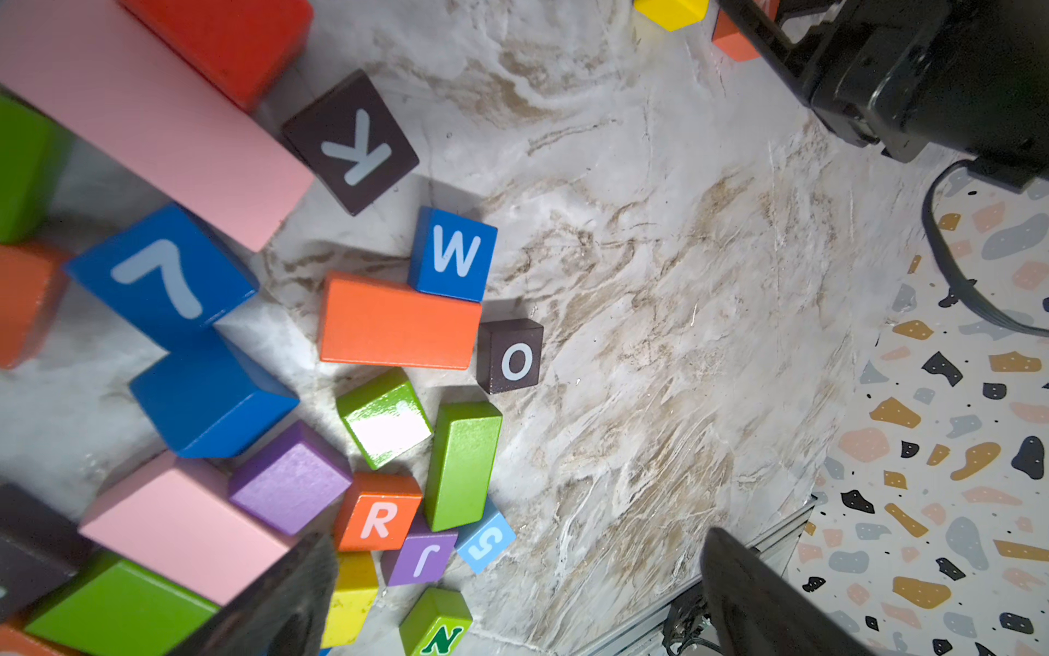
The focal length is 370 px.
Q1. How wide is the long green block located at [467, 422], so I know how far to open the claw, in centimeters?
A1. 3.2 centimeters.

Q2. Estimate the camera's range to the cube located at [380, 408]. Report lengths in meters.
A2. 0.148 meters.

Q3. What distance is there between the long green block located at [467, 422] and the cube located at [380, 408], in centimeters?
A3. 4.2 centimeters.

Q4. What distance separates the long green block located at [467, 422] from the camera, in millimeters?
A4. 174 millimeters.

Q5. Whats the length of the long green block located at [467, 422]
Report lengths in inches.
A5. 2.5 inches.

